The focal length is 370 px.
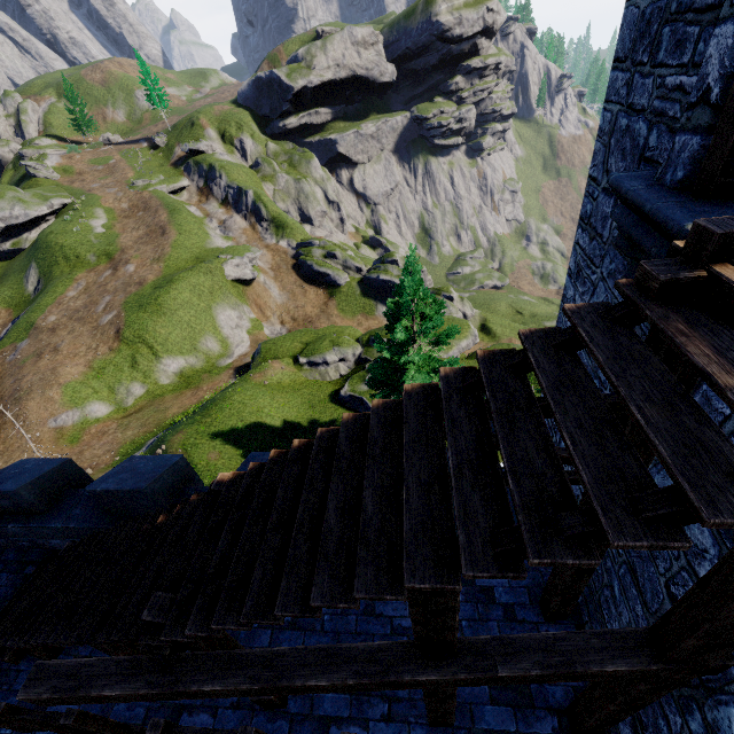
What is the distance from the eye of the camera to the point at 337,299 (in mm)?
42656

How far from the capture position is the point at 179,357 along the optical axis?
33.5m

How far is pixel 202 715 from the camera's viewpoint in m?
6.02

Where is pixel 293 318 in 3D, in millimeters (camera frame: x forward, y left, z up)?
(41562, 8377, 5520)

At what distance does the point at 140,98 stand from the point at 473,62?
63295 mm

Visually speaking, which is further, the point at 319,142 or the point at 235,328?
the point at 319,142

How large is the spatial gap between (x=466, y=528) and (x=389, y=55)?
85340 millimetres

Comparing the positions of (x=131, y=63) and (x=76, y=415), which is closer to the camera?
(x=76, y=415)

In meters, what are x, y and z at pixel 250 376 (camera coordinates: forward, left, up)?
(28.16, 8.93, -0.75)

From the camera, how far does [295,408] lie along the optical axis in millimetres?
26156

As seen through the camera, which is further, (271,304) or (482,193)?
(482,193)

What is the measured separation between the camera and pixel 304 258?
43656 millimetres

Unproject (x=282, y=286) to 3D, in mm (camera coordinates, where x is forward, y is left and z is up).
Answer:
(43125, 9905, 9501)

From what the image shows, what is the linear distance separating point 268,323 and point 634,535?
4099cm

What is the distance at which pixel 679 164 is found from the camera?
335 cm

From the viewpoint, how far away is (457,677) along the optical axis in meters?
3.14

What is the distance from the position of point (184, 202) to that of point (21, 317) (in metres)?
24.4

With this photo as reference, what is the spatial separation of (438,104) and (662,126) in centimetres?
7838

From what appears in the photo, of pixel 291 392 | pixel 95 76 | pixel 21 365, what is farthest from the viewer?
pixel 95 76

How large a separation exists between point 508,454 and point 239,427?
75.5ft

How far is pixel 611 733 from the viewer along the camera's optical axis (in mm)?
5215

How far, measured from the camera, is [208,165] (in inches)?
2085

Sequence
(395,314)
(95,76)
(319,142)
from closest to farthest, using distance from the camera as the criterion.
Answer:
(395,314) < (319,142) < (95,76)
